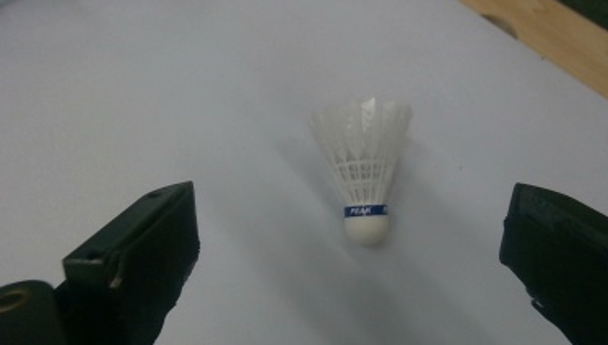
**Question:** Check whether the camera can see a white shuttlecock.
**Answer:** yes

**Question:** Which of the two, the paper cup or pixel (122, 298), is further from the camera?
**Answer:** paper cup not found

